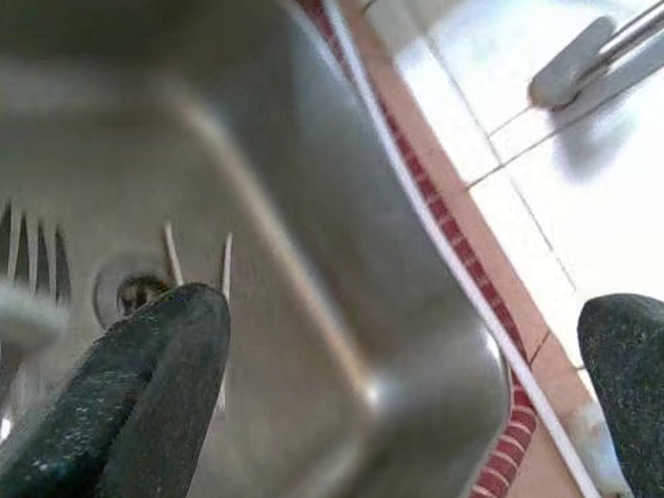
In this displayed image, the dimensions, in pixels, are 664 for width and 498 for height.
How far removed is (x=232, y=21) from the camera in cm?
42.8

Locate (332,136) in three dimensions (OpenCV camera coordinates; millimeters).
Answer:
(1, -88, 440)

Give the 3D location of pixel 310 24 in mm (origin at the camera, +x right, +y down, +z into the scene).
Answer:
(-16, -171, 429)

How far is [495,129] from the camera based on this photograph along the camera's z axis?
0.460 m

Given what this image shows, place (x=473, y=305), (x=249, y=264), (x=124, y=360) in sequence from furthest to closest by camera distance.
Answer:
(x=249, y=264), (x=473, y=305), (x=124, y=360)

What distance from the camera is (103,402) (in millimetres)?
62

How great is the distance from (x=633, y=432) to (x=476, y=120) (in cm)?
41.7

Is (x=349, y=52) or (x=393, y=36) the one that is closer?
(x=349, y=52)

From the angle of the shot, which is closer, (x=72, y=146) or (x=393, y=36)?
(x=72, y=146)

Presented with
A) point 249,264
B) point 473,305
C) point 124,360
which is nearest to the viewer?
point 124,360

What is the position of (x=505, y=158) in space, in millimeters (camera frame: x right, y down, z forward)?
(146, -76, 461)

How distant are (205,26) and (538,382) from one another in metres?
0.367

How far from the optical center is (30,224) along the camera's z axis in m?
0.367

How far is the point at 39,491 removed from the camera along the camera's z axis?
2.08 inches

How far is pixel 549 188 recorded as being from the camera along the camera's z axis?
0.447m

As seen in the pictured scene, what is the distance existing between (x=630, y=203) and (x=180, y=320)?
42.5 cm

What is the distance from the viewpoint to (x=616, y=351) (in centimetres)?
8.5

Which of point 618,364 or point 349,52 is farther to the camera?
point 349,52

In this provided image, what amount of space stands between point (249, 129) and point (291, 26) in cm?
9.1

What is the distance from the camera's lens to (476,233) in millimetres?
450

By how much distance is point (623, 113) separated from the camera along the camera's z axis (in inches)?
16.07

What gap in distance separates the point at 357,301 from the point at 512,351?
0.442 feet

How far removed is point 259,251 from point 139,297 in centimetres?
11.6
